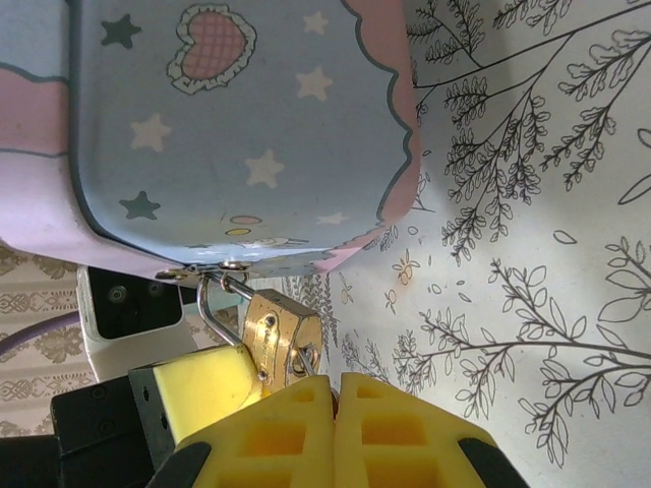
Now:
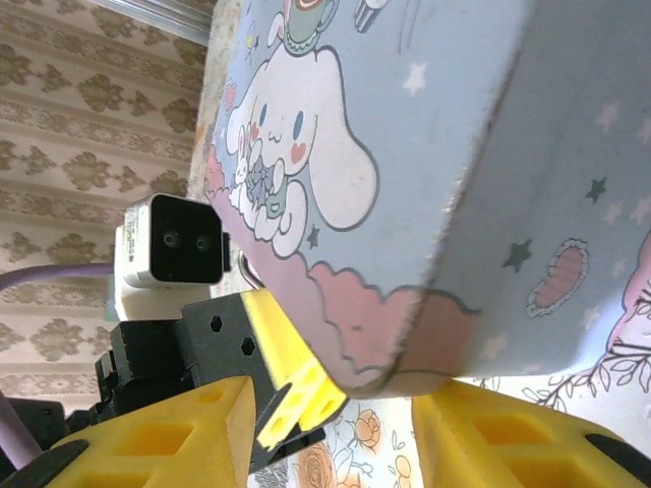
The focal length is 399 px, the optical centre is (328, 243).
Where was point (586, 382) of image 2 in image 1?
[587, 398]
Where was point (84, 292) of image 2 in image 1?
hidden
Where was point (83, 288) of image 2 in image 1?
hidden
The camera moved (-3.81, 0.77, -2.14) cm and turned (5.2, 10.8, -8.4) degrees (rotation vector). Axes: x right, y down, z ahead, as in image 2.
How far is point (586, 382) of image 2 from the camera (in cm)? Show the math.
In image 1: (587, 398)
Lens distortion: small
Without the rotation = (587, 398) rotated by (-5.2, -10.8, 8.4) degrees = (473, 454)
Shift in x = 473 - 586 = -113 px
Pixels from centre = 473 - 328 = 145 px
Depth = (focal length * move right - pixels from centre * move ahead) / shift = (399 * (-3.81) - 145 * (-2.14)) / (-113) = (-1520.19 - (-310.3)) / (-113) = -1209.89 / (-113) = 10.7 cm
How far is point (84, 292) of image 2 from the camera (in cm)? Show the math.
In image 1: hidden, so can't triangulate
Depth by eye ≈ 65.8 cm
